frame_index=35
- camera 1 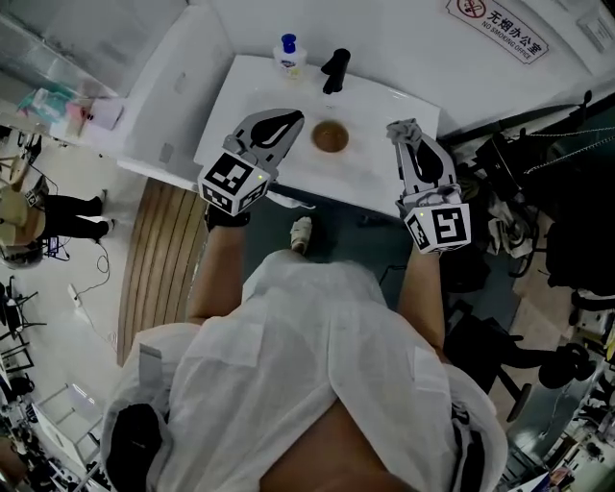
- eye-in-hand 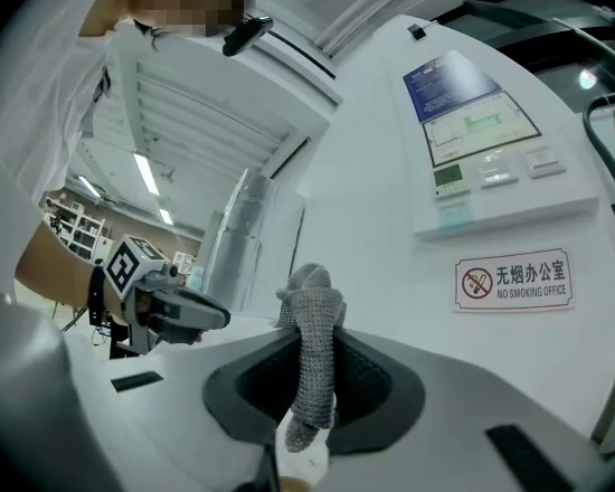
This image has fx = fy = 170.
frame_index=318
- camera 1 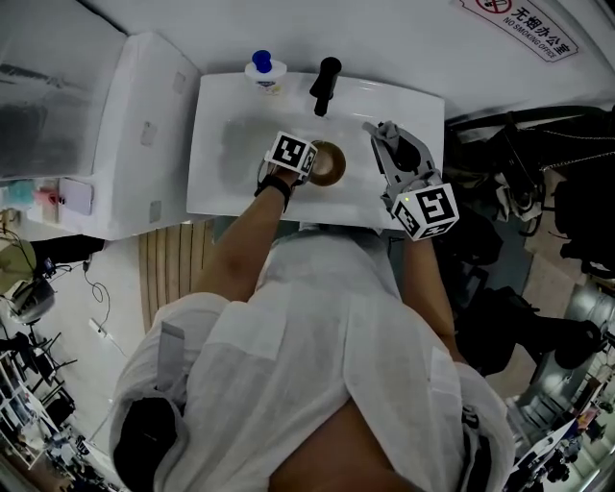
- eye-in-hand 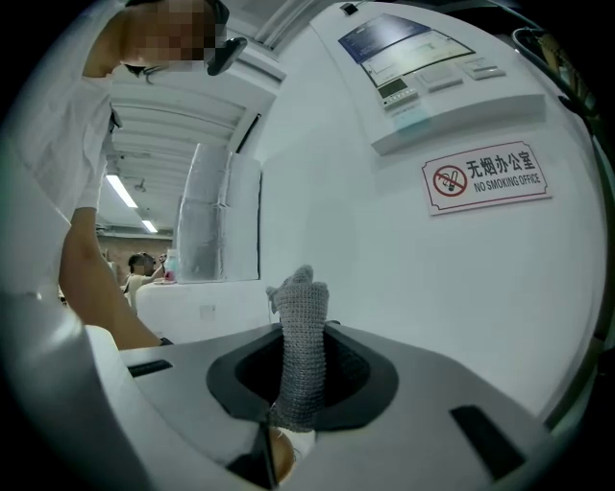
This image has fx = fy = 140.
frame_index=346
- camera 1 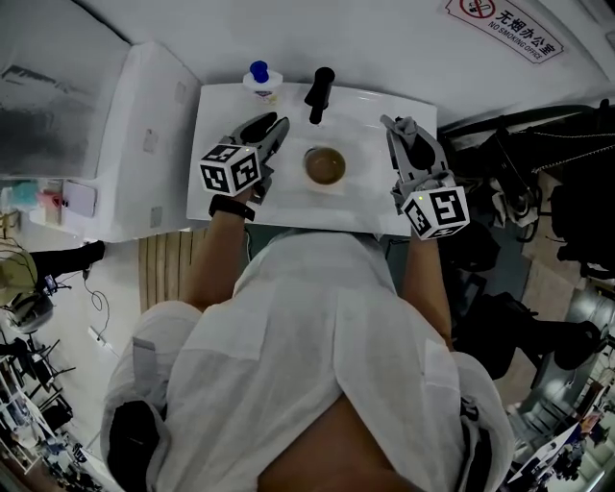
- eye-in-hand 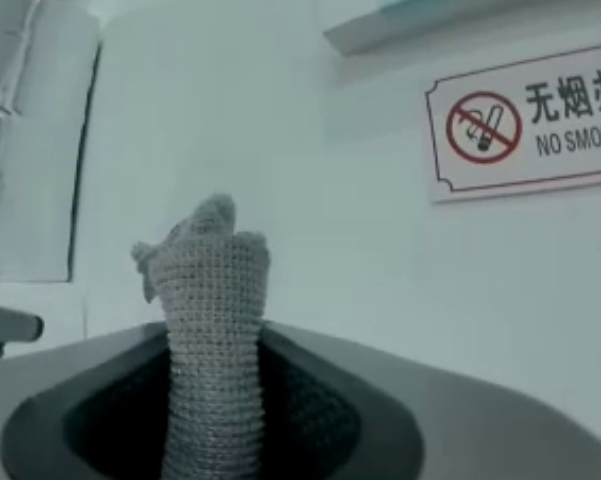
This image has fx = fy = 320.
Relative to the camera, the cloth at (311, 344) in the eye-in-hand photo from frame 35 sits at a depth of 92 mm.
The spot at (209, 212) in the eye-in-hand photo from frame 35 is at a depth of 3556 mm.
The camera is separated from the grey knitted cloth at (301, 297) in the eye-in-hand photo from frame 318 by 86 mm.
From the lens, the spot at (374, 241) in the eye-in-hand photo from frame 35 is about 521 mm away.
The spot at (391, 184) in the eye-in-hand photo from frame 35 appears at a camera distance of 525 mm.
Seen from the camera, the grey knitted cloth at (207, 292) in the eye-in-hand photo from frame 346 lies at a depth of 90 mm.
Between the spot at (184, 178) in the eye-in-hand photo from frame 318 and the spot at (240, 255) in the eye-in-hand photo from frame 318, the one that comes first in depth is the spot at (240, 255) in the eye-in-hand photo from frame 318.
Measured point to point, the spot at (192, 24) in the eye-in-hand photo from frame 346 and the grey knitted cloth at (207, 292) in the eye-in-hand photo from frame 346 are 560 mm apart.
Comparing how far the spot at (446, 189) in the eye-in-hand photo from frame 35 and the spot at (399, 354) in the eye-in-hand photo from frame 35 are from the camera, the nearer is the spot at (399, 354) in the eye-in-hand photo from frame 35.
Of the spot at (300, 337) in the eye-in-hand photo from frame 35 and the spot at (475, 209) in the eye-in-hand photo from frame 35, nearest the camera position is the spot at (300, 337) in the eye-in-hand photo from frame 35.
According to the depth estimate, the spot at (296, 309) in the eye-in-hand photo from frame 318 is 84 mm from the camera.
